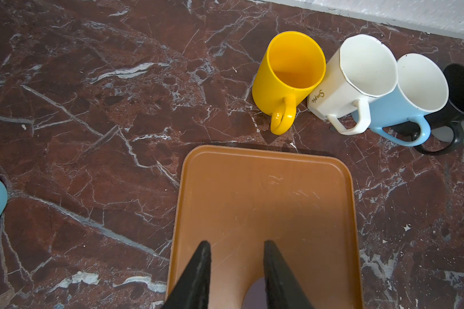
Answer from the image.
If the arm on the image's right takes whichever of the two is further right, which does it take, the mug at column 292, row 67 or the light blue cup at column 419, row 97?
the light blue cup

If the light blue cup were moved to the other side of the mug, which way would it travel in the picture, left or right?
left

